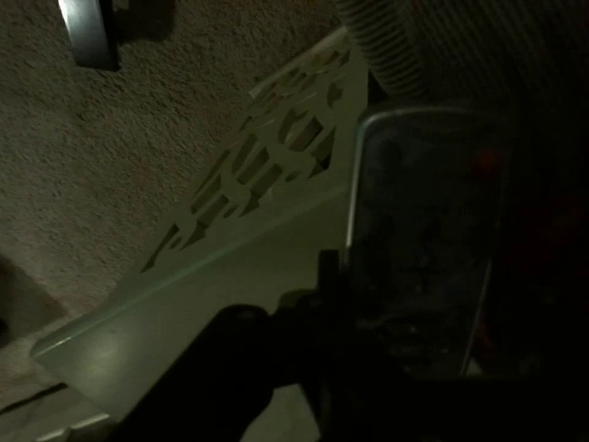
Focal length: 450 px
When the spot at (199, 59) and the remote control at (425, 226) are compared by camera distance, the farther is the spot at (199, 59).
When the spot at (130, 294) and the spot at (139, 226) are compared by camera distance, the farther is the spot at (139, 226).
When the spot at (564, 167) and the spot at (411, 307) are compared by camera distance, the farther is the spot at (564, 167).
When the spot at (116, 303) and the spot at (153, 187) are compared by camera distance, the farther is the spot at (153, 187).
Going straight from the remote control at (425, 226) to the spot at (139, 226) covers 1155 mm.
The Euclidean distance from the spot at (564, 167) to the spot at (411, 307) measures 193 mm.
